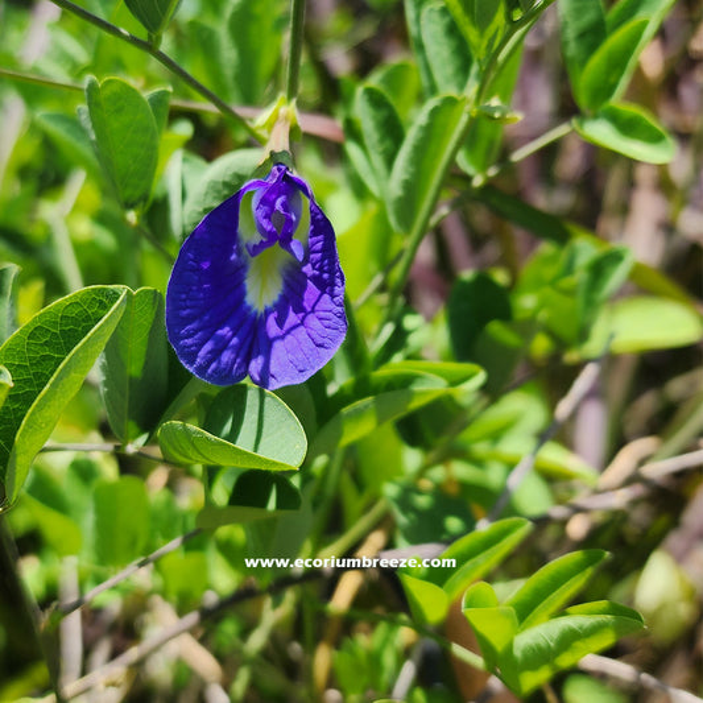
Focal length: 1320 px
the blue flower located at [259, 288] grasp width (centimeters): 3.5
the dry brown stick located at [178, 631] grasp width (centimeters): 0.3
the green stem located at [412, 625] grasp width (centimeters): 0.2
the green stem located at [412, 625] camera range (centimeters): 29.1
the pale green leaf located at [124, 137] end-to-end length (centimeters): 2.7
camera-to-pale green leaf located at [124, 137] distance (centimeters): 28.0
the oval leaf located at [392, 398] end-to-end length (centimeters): 3.9
